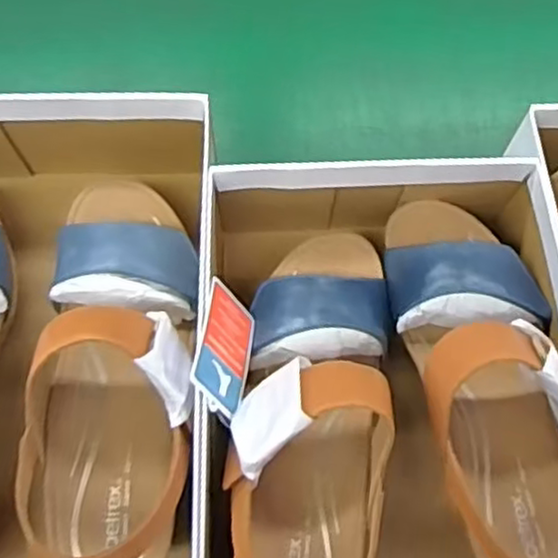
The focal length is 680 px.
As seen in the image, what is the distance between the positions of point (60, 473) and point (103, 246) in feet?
0.438

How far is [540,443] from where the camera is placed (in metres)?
0.401

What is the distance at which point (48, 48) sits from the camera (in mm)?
613

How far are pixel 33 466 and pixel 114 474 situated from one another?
0.137ft

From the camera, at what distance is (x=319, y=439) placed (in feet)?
1.354

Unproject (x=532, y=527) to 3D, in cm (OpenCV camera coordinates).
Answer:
(13.2, 12.4, 38.5)

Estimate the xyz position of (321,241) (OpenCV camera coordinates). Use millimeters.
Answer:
(29, -29, 470)

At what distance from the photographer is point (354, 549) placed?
1.253ft

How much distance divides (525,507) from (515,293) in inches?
4.64

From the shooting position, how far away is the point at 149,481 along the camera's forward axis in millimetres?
399

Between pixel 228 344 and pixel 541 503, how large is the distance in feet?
0.612

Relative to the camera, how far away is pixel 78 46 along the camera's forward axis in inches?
23.77

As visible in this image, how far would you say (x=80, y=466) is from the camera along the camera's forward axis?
39.3 cm

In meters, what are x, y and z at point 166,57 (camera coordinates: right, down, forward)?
(-0.103, -0.203, 0.595)

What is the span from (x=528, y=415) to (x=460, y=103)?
269mm

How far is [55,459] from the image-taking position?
39.1 centimetres

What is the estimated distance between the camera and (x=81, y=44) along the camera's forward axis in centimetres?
60.5
